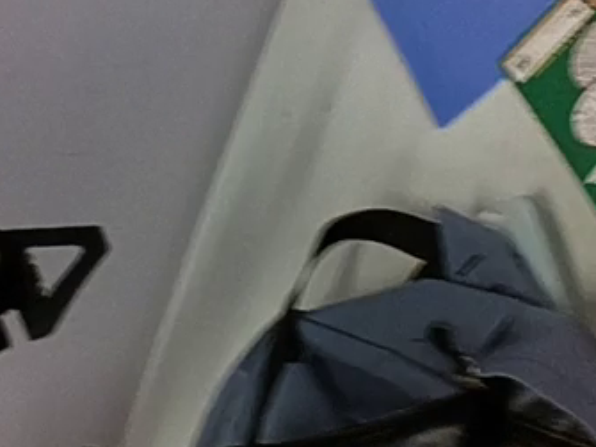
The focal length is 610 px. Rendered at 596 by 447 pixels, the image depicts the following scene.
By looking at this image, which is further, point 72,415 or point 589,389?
point 72,415

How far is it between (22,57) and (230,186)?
0.849 ft

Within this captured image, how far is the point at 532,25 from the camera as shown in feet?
1.242

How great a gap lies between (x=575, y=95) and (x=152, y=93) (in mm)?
466

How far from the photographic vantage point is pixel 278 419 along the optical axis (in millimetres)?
376

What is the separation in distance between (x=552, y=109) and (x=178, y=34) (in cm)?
46.1

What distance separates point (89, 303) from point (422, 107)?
399mm

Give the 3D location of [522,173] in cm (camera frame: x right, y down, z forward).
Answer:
(14.5, -3.1, 37.9)

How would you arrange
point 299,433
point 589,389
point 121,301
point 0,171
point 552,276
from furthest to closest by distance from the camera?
1. point 121,301
2. point 0,171
3. point 299,433
4. point 552,276
5. point 589,389

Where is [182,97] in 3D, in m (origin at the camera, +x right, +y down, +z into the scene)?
(-0.132, -0.143, 0.678)

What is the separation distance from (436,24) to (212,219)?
1.030 feet

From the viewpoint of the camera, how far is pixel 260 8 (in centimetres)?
73.3

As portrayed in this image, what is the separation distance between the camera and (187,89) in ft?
2.235

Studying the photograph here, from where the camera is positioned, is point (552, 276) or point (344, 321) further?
point (344, 321)

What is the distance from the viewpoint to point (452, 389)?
283 mm

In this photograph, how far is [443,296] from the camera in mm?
333

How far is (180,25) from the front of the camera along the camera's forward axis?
66.8cm

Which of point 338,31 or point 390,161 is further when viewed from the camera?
point 338,31

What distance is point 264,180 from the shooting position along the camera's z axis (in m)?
0.608

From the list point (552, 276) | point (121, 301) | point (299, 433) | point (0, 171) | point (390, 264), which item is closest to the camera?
point (552, 276)

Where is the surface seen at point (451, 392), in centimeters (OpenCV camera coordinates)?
(7.3, 8.1, 27.9)

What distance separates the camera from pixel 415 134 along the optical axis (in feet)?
1.535

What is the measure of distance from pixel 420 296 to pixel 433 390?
66 mm
